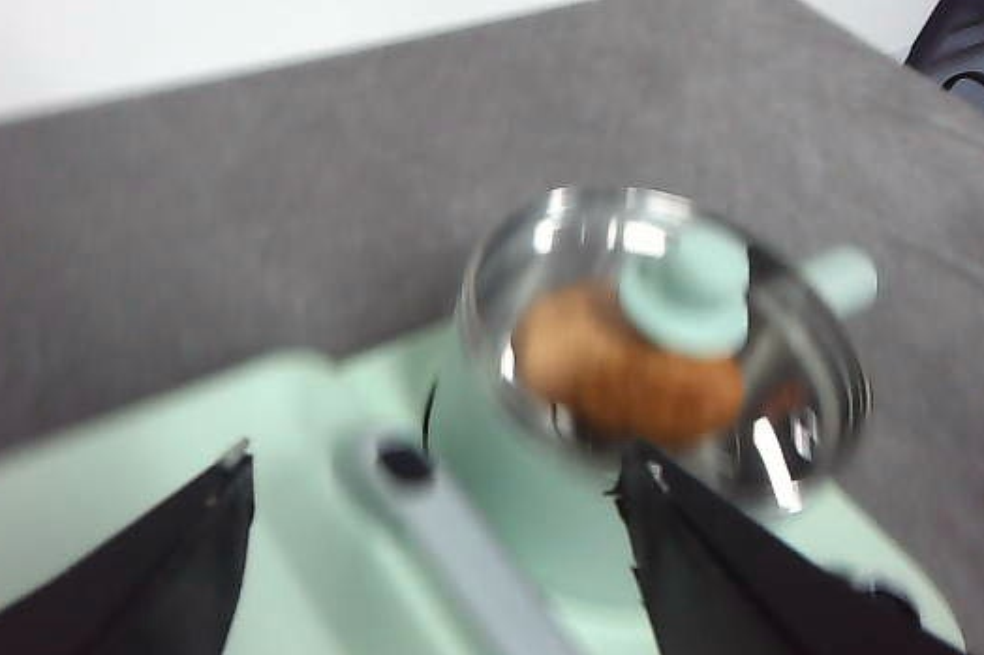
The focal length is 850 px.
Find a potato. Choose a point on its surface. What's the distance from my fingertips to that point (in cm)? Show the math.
Where the fingertips would meet: pixel (447, 474), depth ≈ 12.3 cm
Potato: pixel (626, 366), depth ≈ 33.0 cm
Ahead = object depth − fingertip depth = 33.0 − 12.3 = 20.7 cm
Right of the fingertips ≈ 7.1 cm
Down from the fingertips ≈ 0.8 cm
Total distance = √(ahead² + right² + down²) = √(20.7² + 7.1² + 0.8²) = 21.9 cm
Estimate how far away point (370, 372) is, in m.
0.397
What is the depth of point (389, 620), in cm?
28.9
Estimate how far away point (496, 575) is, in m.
0.267
